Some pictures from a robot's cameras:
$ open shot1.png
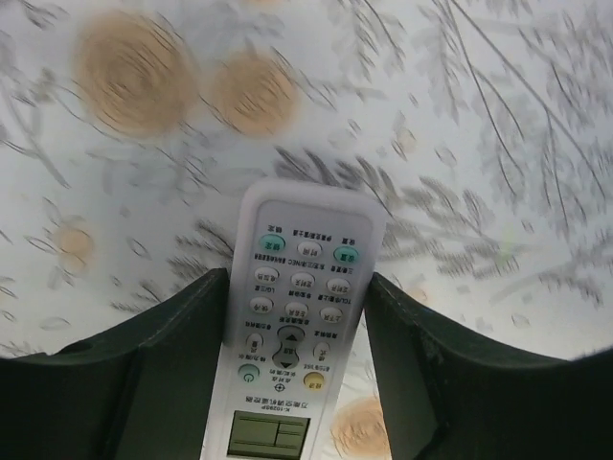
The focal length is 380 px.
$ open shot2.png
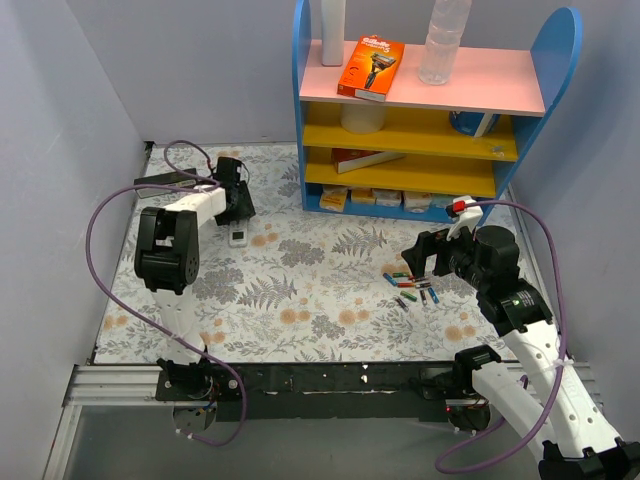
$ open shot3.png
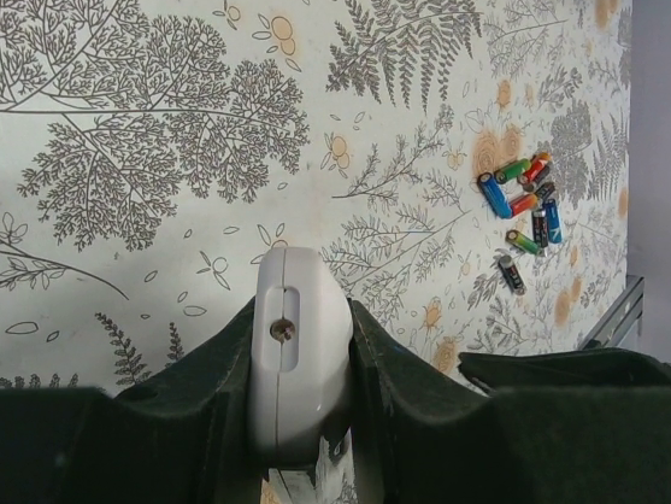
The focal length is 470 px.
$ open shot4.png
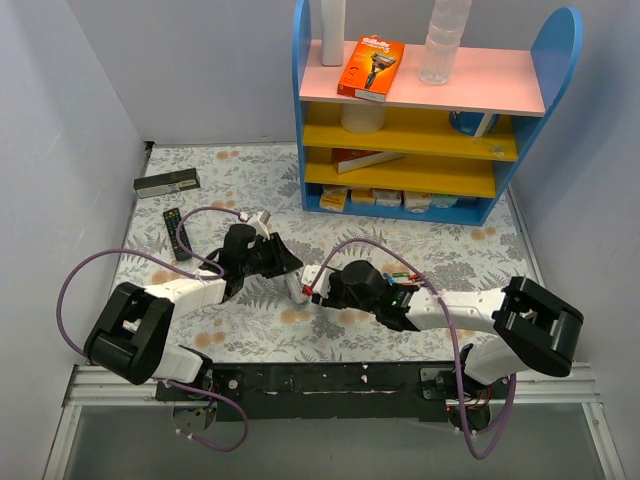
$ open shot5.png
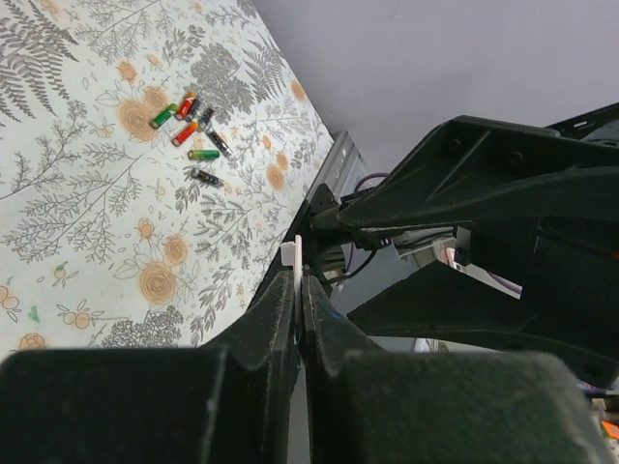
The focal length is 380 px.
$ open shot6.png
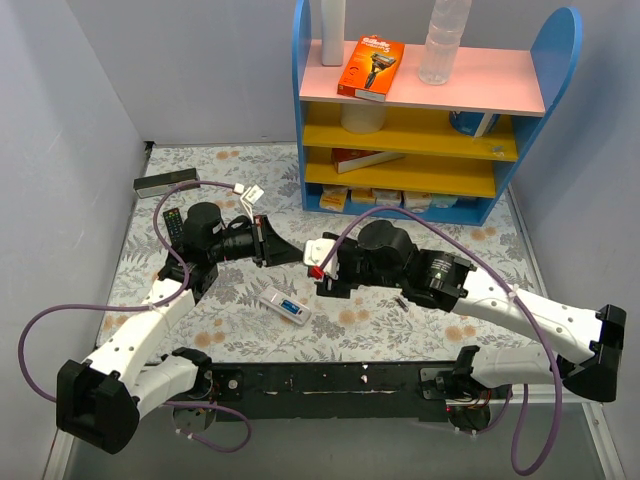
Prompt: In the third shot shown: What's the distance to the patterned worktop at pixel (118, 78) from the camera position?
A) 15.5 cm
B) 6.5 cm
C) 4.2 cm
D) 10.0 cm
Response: A

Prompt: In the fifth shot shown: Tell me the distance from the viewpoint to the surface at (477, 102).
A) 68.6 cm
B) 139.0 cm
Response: A

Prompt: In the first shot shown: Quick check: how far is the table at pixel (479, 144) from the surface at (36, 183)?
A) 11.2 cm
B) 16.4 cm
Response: B

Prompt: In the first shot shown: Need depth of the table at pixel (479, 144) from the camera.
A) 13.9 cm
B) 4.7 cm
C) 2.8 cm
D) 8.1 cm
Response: A

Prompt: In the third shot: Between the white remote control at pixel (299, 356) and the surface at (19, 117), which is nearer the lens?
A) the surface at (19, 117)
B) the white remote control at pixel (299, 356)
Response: B

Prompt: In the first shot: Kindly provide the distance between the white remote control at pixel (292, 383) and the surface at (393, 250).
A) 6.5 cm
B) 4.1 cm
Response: A

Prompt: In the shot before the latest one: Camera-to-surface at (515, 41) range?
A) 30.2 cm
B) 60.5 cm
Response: B

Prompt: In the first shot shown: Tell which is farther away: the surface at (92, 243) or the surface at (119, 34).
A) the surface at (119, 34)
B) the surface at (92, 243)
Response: B

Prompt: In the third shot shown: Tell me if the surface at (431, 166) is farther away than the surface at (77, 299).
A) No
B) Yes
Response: B

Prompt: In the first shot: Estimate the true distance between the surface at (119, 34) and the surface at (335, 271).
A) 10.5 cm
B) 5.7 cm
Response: A

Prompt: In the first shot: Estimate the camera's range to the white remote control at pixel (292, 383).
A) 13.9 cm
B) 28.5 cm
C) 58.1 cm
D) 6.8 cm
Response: A

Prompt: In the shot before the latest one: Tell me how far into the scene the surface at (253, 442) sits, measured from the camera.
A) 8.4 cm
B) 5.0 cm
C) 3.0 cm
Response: B

